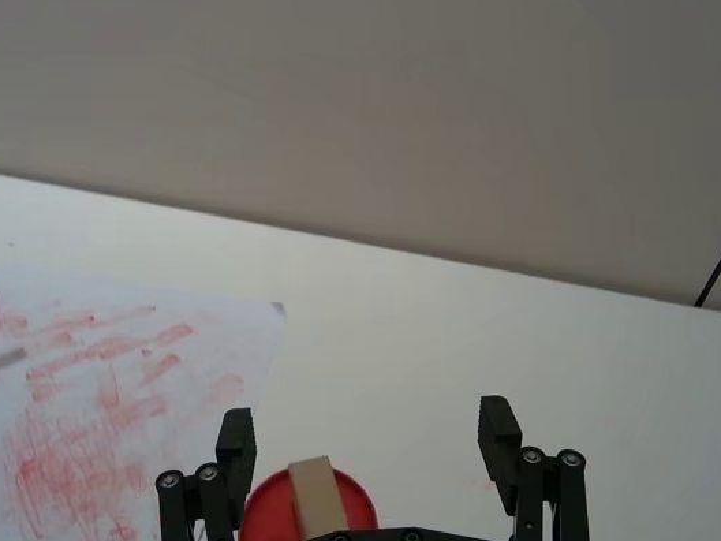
does pixel (667,11) exceed 20 inches in distance from the camera
Reply YES or NO.

NO

What is the depth value of pixel (612,215) (inches)?

14.7

Depth-wise, which is further back, pixel (548,81) or pixel (99,437)?

pixel (548,81)

